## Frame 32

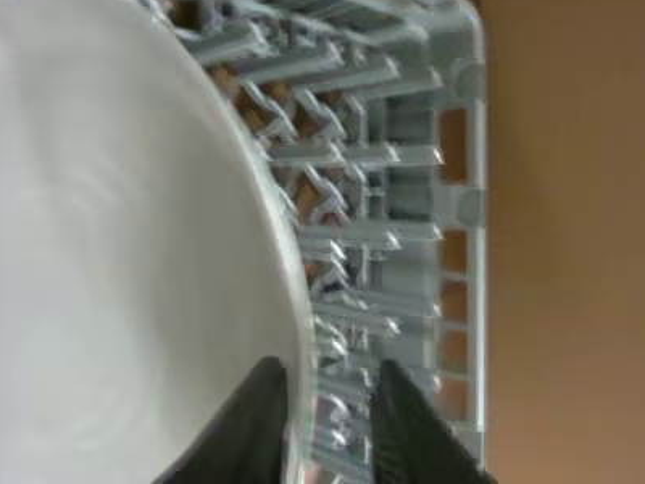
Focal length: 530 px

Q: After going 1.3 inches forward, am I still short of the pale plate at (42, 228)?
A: yes
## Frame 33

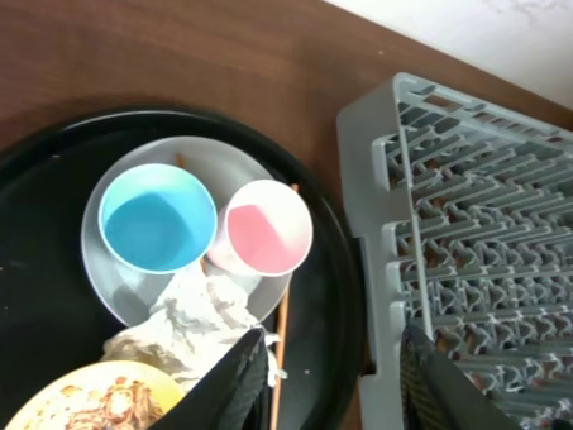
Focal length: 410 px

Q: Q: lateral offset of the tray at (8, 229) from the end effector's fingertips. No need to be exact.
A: 10 inches to the left
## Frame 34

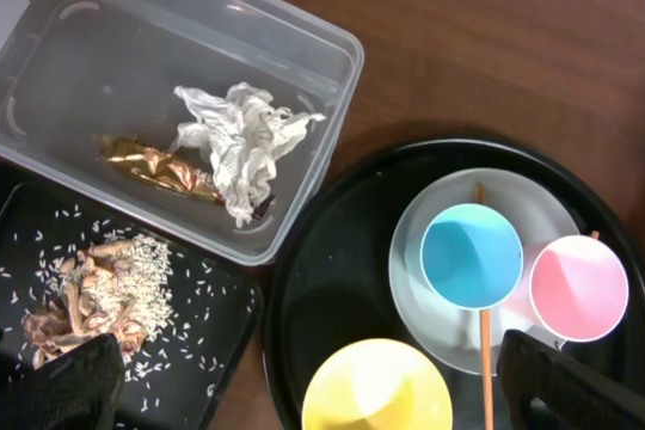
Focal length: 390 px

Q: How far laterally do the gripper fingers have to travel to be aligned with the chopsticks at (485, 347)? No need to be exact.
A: 6 inches to the right
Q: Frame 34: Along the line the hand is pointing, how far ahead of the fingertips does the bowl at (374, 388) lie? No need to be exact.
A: ~7 inches
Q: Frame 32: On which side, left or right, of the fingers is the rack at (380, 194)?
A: right
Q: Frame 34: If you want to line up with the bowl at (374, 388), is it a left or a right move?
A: right
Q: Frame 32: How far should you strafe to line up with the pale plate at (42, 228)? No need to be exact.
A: 3 inches to the left
